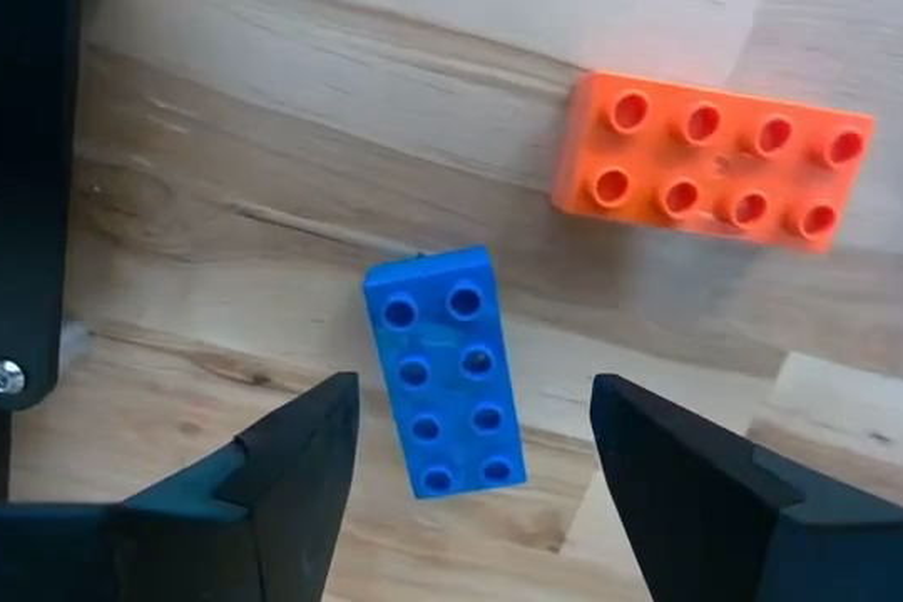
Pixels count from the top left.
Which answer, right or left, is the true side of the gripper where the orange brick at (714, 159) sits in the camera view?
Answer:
right
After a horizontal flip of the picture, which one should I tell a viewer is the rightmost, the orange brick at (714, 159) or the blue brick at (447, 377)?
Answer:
the blue brick
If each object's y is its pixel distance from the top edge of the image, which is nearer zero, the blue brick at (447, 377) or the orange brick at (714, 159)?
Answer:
the orange brick
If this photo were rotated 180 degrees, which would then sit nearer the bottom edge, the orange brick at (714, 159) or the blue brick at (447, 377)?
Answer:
the orange brick
